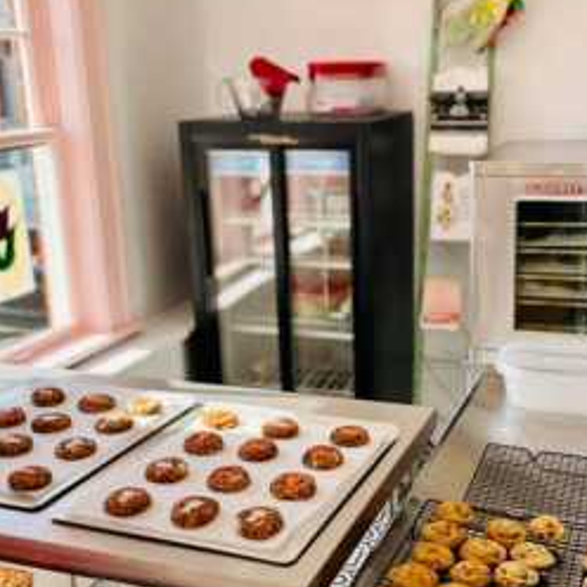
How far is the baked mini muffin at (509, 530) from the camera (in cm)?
123.5
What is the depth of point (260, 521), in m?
1.204
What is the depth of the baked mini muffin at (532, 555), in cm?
118.5
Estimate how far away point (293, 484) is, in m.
1.306
